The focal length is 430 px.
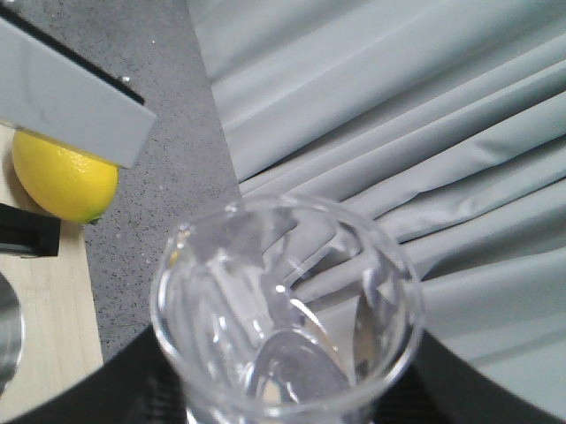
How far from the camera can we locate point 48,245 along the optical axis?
7.70 inches

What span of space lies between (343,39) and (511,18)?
236 millimetres

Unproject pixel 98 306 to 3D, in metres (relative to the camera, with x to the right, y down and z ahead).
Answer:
(-0.154, 0.086, 0.357)

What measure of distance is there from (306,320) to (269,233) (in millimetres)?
25

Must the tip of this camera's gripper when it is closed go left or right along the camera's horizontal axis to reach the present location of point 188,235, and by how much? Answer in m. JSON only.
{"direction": "left", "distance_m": 0.022}

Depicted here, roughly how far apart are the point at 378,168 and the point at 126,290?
0.356 meters

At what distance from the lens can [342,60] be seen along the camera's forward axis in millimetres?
652

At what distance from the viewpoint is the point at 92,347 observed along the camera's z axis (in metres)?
0.316

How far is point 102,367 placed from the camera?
77mm

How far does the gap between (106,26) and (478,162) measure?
484 mm

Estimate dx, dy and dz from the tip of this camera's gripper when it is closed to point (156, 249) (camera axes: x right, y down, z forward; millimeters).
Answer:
(-135, 17, 333)

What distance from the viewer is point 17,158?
0.295 metres

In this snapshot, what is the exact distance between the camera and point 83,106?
0.110 metres

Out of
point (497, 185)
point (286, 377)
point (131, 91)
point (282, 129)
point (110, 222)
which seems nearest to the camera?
point (286, 377)

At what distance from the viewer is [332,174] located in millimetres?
607

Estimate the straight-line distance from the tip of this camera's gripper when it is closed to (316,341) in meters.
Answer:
0.013

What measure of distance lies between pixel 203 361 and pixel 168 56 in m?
0.624

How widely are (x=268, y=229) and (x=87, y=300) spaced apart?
28.0 centimetres

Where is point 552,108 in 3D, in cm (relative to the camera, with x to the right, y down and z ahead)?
(31.2, -11.1, 51.2)

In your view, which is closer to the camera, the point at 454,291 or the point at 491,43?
the point at 454,291

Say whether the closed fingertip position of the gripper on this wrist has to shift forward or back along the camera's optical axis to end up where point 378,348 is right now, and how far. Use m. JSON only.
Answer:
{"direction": "back", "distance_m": 0.021}

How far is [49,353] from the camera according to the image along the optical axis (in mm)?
286

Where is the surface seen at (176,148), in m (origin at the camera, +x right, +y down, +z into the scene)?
(-0.142, -0.070, 0.562)

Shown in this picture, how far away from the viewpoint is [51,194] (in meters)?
0.298

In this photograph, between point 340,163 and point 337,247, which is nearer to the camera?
point 337,247

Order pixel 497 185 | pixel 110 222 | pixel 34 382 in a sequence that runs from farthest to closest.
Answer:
pixel 497 185
pixel 110 222
pixel 34 382
